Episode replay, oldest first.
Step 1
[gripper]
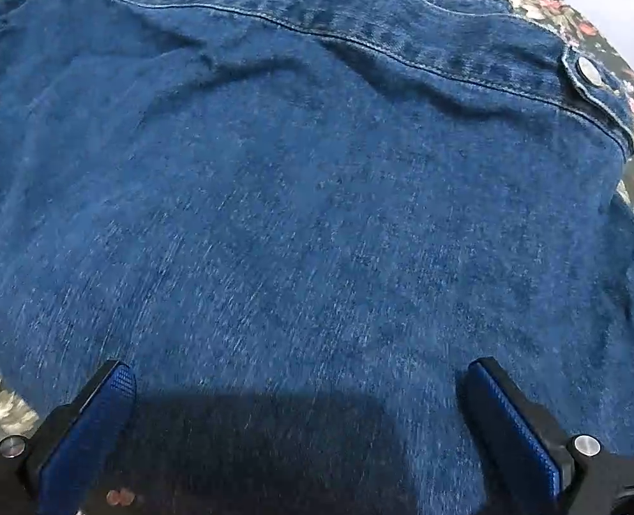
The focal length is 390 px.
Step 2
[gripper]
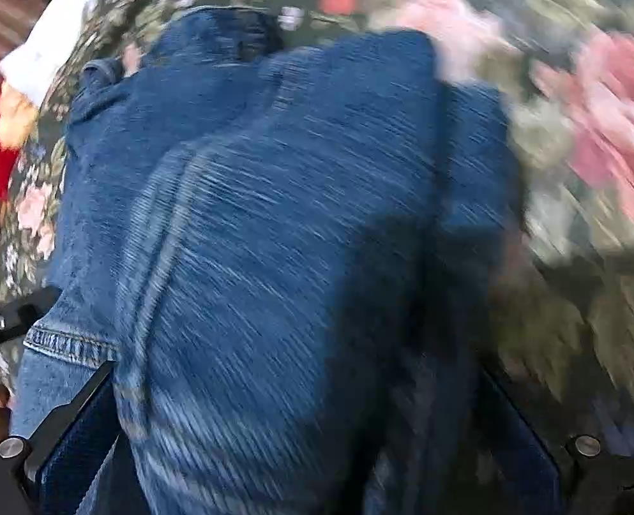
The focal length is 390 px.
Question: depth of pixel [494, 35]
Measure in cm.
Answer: Estimated at 10.1 cm.

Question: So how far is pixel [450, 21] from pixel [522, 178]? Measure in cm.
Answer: Looks like 5.7 cm.

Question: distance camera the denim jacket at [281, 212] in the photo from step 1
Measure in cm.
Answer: The camera is 15.1 cm from the denim jacket at [281, 212] in the photo from step 1.

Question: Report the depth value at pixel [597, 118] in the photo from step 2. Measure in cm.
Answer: 8.7 cm, roughly.

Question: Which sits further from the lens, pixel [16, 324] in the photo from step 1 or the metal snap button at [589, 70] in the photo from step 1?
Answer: The more distant is the metal snap button at [589, 70] in the photo from step 1.

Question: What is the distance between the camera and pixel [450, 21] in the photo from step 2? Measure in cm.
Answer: Pixel [450, 21] in the photo from step 2 sits about 10.7 cm away.

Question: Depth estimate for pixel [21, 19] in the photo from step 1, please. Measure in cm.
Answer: 17.4 cm, roughly.

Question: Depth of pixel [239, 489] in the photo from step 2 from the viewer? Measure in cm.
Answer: Pixel [239, 489] in the photo from step 2 sits about 6.7 cm away.

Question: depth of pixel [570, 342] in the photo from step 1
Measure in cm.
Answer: It's about 13.2 cm away.

